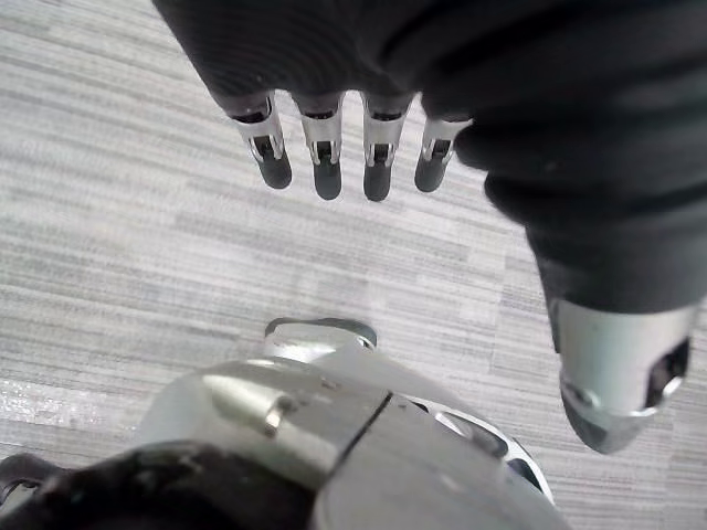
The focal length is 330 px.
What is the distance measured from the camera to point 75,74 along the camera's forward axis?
1.660 feet

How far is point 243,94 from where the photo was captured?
9.7cm

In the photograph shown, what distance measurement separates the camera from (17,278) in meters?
0.484

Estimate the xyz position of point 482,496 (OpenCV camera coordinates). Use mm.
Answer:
(53, 100, 150)

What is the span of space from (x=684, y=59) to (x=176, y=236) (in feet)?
1.969

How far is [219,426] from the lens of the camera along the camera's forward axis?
0.159 metres

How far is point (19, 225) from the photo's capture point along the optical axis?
0.484 meters

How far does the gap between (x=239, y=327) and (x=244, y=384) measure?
16.08 inches

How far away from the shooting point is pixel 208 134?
0.546m

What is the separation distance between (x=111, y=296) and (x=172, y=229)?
13.6 centimetres

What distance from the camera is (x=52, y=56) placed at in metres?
0.500

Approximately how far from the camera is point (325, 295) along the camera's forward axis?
1.965 feet

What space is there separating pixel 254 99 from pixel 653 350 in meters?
0.123

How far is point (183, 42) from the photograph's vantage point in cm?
7.8

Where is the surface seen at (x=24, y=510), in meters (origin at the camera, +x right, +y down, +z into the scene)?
(-0.145, 0.101, 0.138)

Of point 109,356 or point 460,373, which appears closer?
point 109,356

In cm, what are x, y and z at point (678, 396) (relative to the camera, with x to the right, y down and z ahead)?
(71.3, 27.7, 75.2)

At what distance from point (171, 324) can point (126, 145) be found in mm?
287

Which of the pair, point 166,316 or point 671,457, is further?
point 671,457

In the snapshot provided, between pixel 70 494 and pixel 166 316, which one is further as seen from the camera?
pixel 166 316

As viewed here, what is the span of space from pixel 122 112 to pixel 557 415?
0.960 m

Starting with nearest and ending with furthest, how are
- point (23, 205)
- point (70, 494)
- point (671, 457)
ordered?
point (70, 494)
point (23, 205)
point (671, 457)

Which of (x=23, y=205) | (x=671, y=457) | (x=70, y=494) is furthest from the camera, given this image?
(x=671, y=457)
